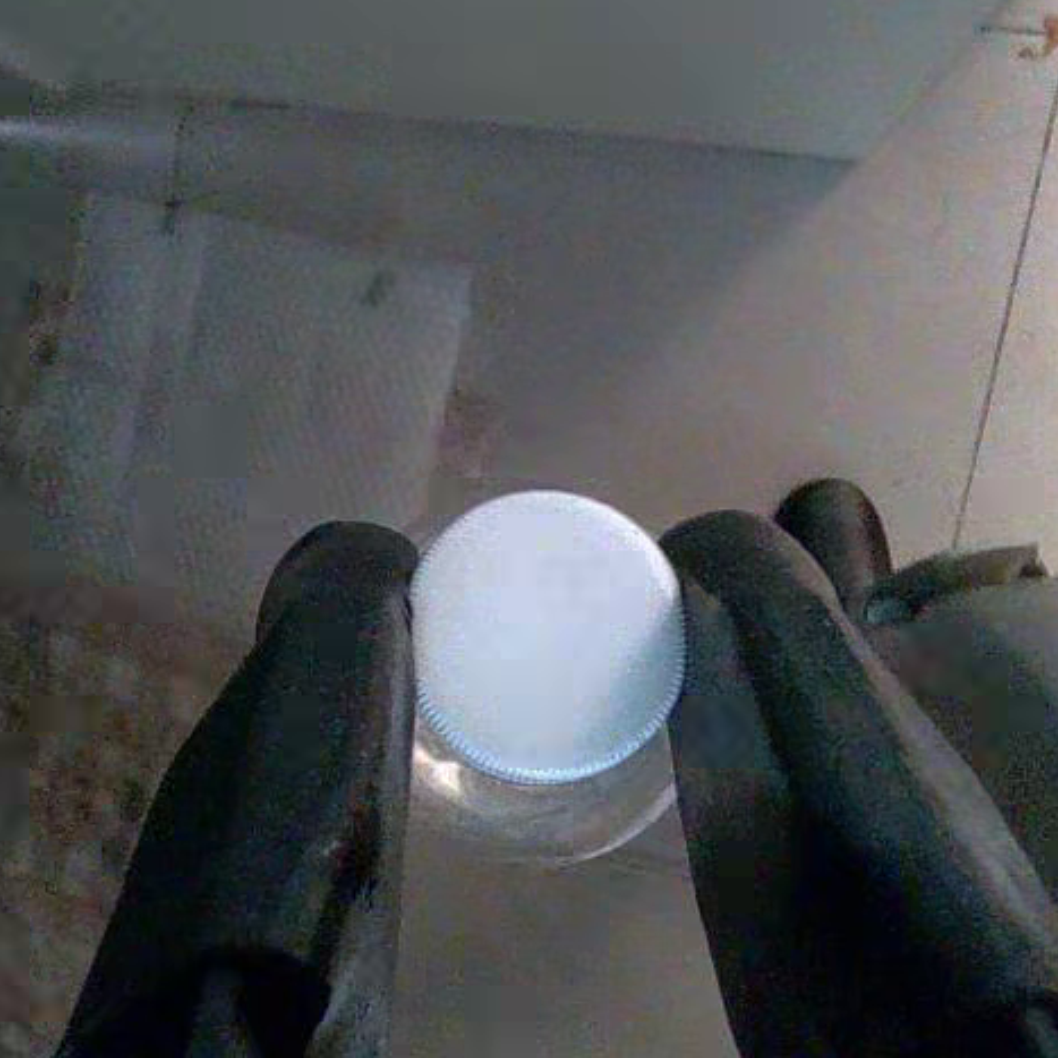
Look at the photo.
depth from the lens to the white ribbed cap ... 0.09 m.
